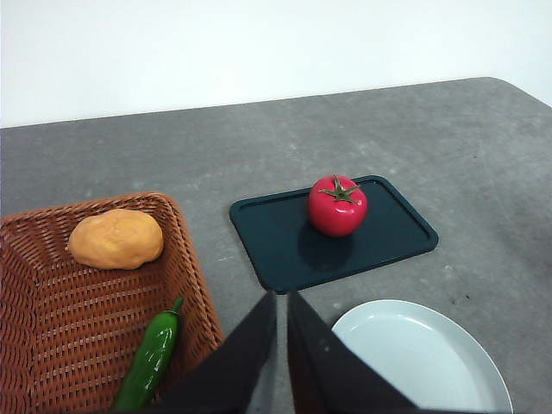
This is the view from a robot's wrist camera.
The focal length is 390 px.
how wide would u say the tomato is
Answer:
roughly 8.1 cm
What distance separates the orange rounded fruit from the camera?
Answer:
roughly 40.5 cm
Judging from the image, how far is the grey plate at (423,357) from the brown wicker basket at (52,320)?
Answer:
roughly 38.4 cm
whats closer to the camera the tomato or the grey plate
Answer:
the grey plate
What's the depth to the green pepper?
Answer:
roughly 34.3 cm
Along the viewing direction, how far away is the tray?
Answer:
roughly 50.6 cm
